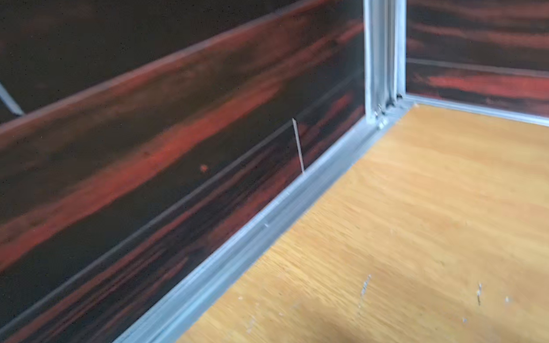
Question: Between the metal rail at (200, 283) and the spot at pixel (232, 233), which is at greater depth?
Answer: the spot at pixel (232, 233)

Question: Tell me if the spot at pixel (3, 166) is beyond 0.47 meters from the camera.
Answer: no

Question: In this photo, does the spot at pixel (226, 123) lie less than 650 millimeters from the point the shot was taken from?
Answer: yes

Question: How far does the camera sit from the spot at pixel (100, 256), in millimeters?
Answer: 259 millimeters

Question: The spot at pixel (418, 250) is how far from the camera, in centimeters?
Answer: 24.7 centimeters

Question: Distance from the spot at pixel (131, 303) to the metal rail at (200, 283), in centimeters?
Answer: 6.2 centimeters

